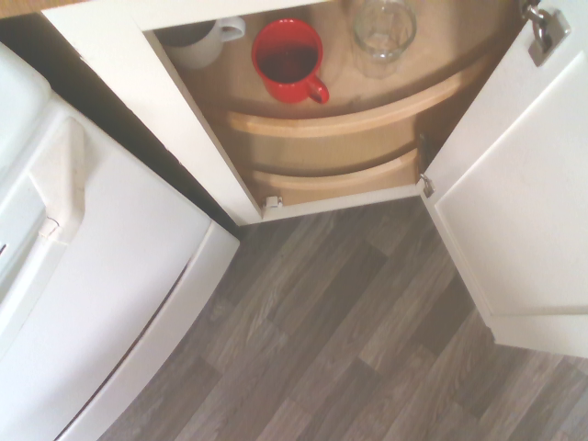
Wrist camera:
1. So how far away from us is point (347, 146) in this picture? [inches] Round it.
39
